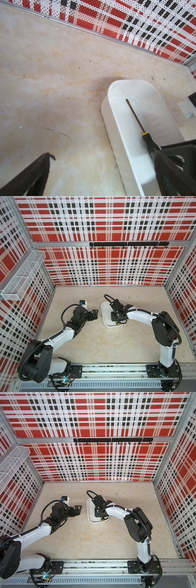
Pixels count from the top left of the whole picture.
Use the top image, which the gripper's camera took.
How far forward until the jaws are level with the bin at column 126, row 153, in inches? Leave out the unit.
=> 2.2
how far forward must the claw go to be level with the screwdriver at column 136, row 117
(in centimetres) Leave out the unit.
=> 18.2
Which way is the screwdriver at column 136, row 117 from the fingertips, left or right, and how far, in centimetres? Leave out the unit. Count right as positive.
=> +10.0
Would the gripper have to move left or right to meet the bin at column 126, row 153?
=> right
